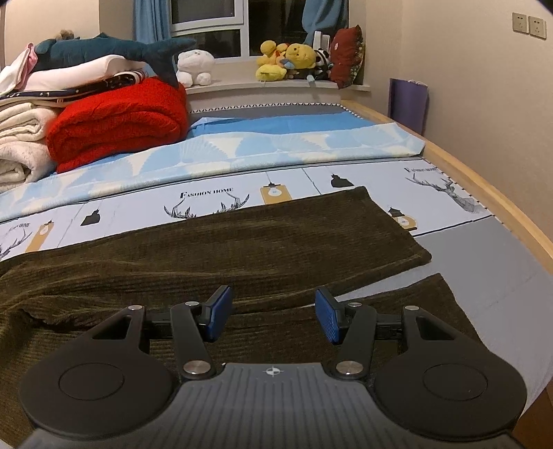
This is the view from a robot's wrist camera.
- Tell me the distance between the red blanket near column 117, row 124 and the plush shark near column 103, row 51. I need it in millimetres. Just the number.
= 402
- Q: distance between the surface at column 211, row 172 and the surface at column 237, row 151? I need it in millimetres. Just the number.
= 151
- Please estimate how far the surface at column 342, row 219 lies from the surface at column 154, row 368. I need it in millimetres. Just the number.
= 462
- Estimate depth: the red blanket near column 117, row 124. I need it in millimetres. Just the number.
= 718
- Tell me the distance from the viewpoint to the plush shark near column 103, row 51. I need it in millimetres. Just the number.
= 688
